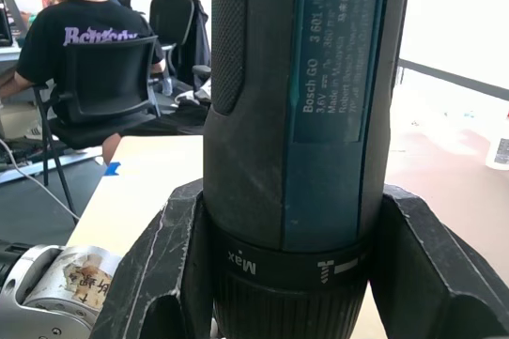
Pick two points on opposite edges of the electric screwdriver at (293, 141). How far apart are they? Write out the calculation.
True size: about 3.5 cm
Opposite edges: (205, 138), (388, 146)
Size in the image = sqrt((388 - 205)^2 + (146 - 138)^2) = 183 px
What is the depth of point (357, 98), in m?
0.06
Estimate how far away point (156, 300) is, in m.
0.06
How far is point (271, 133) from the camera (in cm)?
6.2
